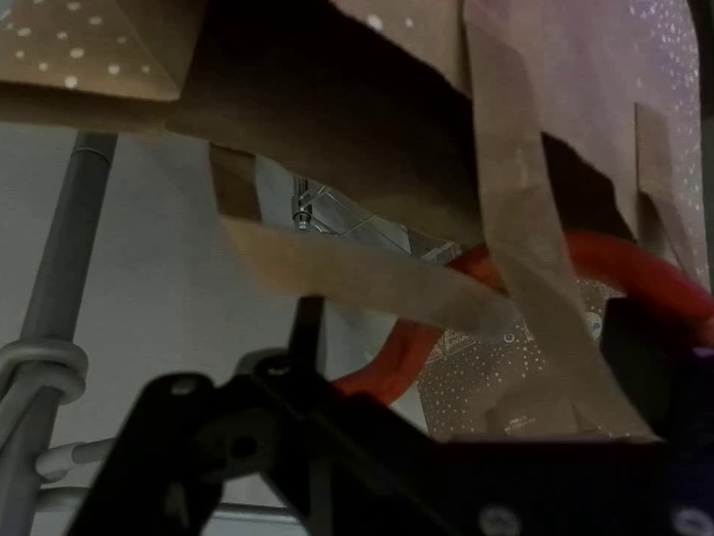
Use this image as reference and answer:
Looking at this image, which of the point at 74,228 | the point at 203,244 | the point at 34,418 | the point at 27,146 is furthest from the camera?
the point at 203,244

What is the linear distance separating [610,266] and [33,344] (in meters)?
0.29

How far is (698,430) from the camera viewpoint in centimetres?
8.9

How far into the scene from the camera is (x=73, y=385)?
0.995 feet

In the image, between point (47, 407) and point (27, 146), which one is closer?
point (47, 407)

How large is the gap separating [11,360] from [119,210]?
395 millimetres

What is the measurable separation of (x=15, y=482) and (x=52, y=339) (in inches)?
2.96

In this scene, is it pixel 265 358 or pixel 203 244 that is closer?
pixel 265 358

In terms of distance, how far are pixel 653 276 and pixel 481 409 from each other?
643 mm

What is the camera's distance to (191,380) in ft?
0.36

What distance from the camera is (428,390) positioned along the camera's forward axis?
814mm

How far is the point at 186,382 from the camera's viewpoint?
0.11m

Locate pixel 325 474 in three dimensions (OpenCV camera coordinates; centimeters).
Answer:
(-0.6, 3.7, 9.7)

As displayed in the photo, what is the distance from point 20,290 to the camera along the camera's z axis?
1.696 ft

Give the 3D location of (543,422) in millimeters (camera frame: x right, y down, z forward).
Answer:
(236, 196, 686)

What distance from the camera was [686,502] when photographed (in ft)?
0.23

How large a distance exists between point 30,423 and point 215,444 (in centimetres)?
22.9

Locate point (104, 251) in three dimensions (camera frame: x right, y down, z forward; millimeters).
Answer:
(-281, -19, 616)

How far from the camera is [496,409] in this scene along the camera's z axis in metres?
0.73

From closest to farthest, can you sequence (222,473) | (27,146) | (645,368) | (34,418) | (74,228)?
(222,473), (645,368), (34,418), (74,228), (27,146)

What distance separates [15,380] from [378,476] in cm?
27.8

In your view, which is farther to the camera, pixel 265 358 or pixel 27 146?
pixel 27 146

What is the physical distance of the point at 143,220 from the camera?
2.252 ft
